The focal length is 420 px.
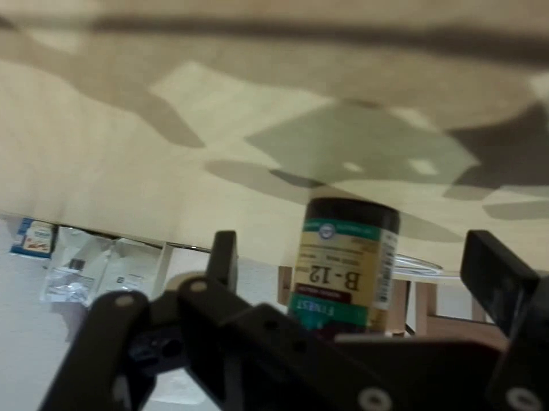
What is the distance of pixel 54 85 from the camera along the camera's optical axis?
0.124m

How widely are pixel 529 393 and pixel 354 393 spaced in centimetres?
3.0

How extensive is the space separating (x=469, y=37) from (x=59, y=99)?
120 mm

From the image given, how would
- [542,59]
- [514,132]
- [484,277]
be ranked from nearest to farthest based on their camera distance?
1. [542,59]
2. [514,132]
3. [484,277]

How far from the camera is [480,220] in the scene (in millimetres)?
200

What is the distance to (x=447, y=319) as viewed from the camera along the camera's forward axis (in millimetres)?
816

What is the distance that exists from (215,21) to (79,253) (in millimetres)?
945

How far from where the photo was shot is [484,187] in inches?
5.84

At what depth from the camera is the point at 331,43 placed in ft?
0.258

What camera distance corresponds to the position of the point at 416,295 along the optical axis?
2.677 ft

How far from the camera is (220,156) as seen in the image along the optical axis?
0.163m

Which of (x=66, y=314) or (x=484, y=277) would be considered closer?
(x=484, y=277)

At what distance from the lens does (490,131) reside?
10.4 cm

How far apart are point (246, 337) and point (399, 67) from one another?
0.063 meters

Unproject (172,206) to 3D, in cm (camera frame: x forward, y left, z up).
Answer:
(32.4, 7.9, -0.1)

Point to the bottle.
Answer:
(342, 257)

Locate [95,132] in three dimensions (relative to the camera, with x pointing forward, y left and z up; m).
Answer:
(0.162, 0.069, 0.028)

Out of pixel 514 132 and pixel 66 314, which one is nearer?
pixel 514 132
